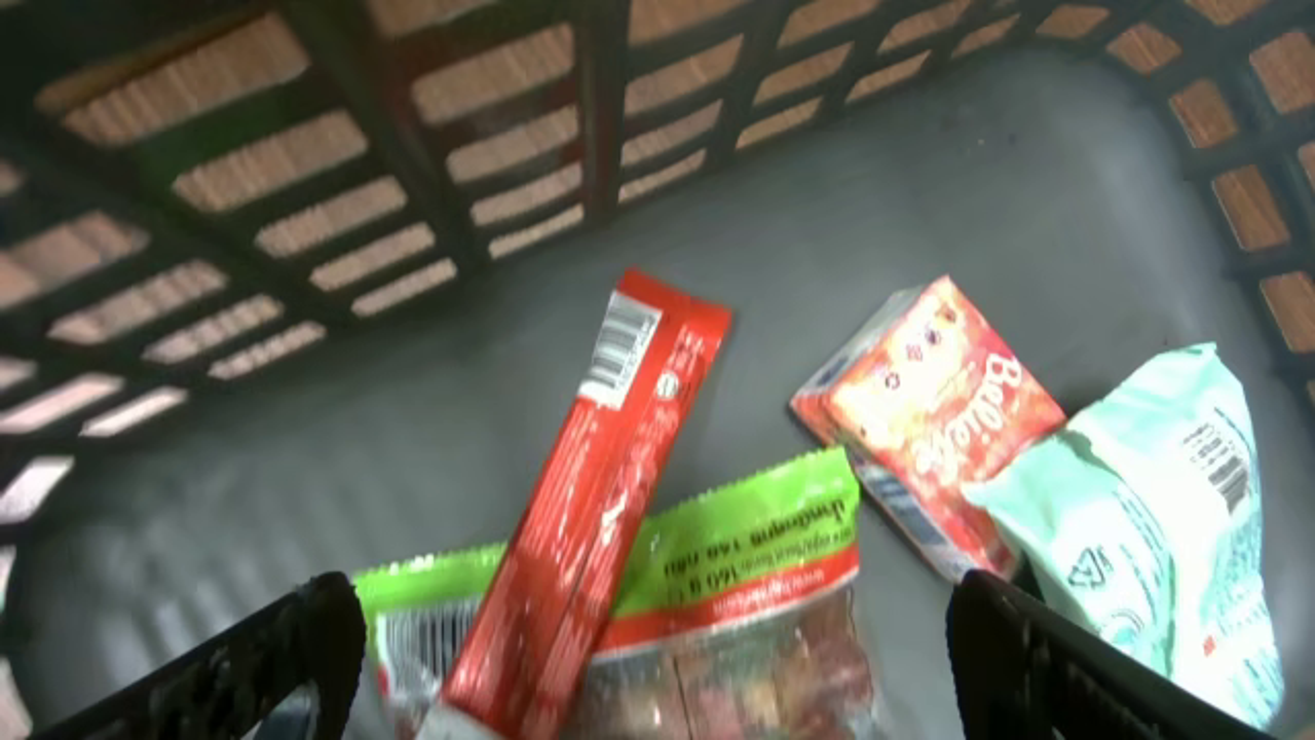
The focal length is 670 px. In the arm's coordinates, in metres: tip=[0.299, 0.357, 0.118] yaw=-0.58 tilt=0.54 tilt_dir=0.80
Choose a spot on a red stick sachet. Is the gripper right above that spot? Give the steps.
Red stick sachet: at (541, 619)
Spot straight below the gripper: (621, 525)
Offset right in the picture ≈ -0.019 m
Offset up in the picture ≈ -0.023 m
Picture right, in the arm's axes = (cos(yaw), sin(yaw)) = (cos(-0.58), sin(-0.58)) = (0.836, -0.548)
Picture up, in the arm's axes = (-sin(yaw), cos(yaw)) = (0.548, 0.836)
Move = offset right × picture right + offset up × picture up = -0.019 × (0.836, -0.548) + (-0.023) × (0.548, 0.836) = (-0.028, -0.009) m
Goal = tip + move = (0.299, 0.357) + (-0.028, -0.009) = (0.271, 0.348) m
Distance to move = √((-0.028)² + (-0.009)²) = 0.029 m
Lined up (within 0.02 m)? 0.029 ≥ 0.02, so no
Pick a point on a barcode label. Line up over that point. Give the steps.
Barcode label: at (631, 319)
Spot straight below the gripper: (621, 525)
Offset right in the picture ≈ 0.002 m
Offset up in the picture ≈ 0.053 m
Picture right, in the arm's axes = (cos(yaw), sin(yaw)) = (cos(-0.58), sin(-0.58)) = (0.836, -0.548)
Picture up, in the arm's axes = (-sin(yaw), cos(yaw)) = (0.548, 0.836)
Move = offset right × picture right + offset up × picture up = 0.002 × (0.836, -0.548) + 0.053 × (0.548, 0.836) = (0.031, 0.043) m
Goal = tip + move = (0.299, 0.357) + (0.031, 0.043) = (0.330, 0.400) m
Distance to move = √(0.031² + 0.043²) = 0.053 m
Lined up before the move (within 0.02 m)? 0.053 ≥ 0.02, so no
